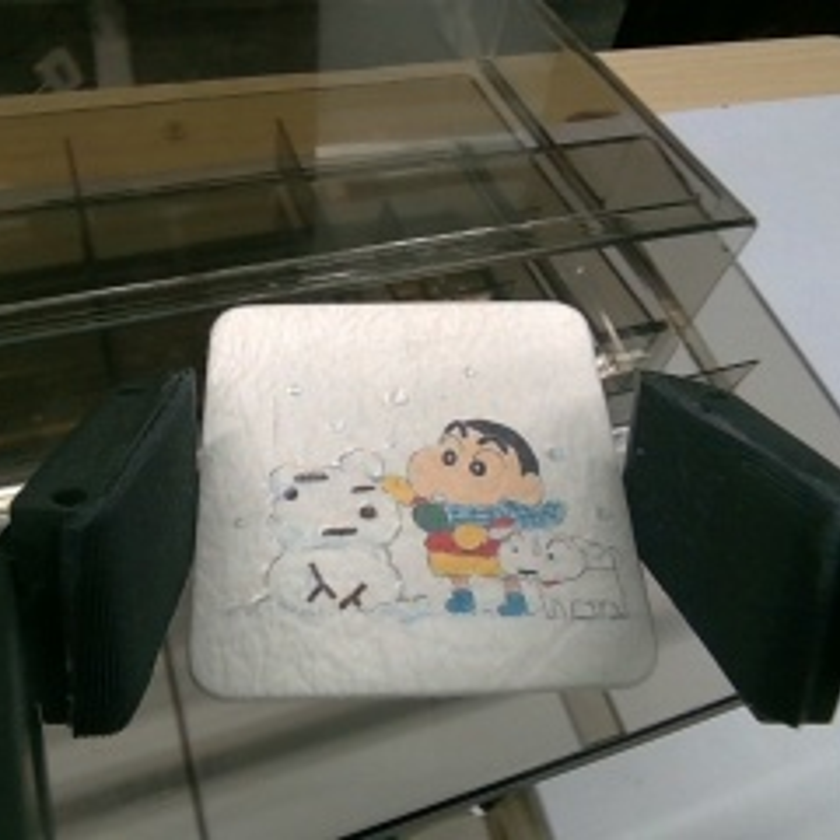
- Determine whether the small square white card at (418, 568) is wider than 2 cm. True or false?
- True
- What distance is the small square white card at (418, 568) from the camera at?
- It's roughly 0.088 m from the lens.
